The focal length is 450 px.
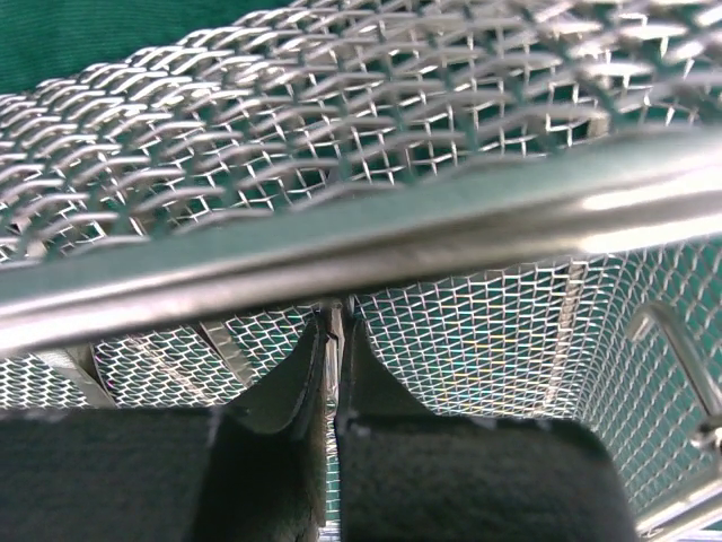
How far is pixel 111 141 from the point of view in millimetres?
91

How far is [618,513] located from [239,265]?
0.175 feet

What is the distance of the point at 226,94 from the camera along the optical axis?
8.9 cm

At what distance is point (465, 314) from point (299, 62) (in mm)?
102

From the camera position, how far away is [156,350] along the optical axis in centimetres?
16.7

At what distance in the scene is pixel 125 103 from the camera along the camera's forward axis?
91 millimetres

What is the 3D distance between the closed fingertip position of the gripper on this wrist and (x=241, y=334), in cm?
4.0

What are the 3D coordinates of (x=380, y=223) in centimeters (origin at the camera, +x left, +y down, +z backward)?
(-0.3, -0.7, -6.2)

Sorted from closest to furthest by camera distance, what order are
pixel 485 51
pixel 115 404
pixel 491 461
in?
pixel 491 461 < pixel 485 51 < pixel 115 404

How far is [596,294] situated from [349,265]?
0.391ft

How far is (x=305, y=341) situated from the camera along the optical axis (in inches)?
4.67

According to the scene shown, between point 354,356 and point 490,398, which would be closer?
point 354,356

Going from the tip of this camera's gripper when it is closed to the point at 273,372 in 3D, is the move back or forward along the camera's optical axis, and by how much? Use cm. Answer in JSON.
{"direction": "back", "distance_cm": 5.2}

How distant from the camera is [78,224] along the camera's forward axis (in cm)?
8.9

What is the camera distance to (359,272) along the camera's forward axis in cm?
6.4

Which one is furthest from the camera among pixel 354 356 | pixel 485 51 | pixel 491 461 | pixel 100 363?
pixel 100 363

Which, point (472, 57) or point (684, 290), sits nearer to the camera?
point (472, 57)

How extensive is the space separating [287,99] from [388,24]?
2.4 centimetres

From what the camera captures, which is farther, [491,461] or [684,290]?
[684,290]

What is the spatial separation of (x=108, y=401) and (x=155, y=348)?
4.5cm

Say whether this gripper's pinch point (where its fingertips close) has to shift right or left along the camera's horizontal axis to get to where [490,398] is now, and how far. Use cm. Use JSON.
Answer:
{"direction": "right", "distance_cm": 6.5}

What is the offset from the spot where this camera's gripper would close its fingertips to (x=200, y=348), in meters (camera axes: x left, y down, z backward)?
(0.055, 0.010, -0.018)

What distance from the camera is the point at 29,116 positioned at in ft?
0.305

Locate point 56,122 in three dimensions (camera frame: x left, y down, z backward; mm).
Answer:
(64, -32, -93)

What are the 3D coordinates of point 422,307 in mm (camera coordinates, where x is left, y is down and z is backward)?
(-22, 11, -153)

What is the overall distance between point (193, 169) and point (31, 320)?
0.131 feet

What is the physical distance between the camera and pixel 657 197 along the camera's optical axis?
5.6 centimetres
